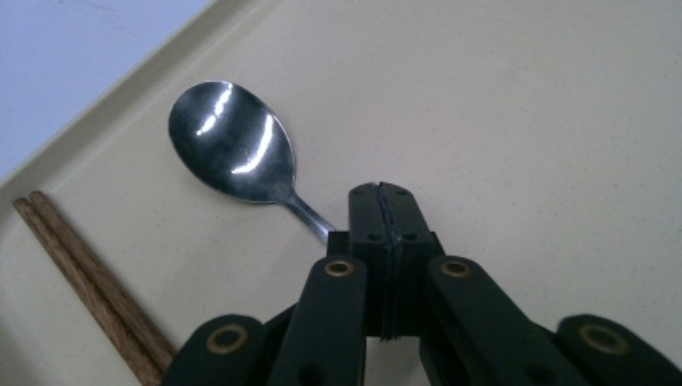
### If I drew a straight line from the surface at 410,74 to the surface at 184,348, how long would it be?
5.0 inches

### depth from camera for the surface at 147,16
7.5 inches

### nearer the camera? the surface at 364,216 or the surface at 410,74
the surface at 364,216

